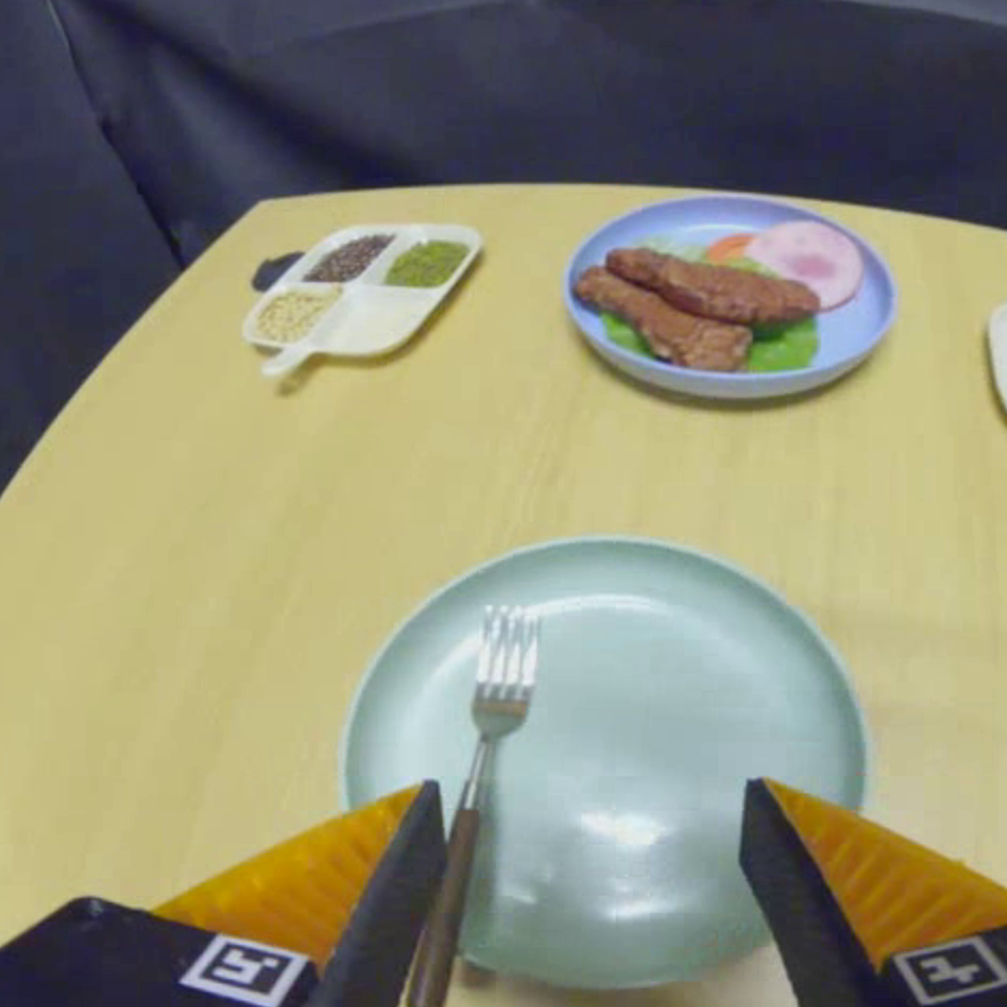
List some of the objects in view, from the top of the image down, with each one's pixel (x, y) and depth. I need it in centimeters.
- brown sausage: [725, 293], 38.9 cm
- white divided sauce dish: [370, 317], 45.0 cm
- blue plate: [849, 334], 40.2 cm
- brown sausage: [683, 338], 37.6 cm
- light green plate: [672, 678], 28.3 cm

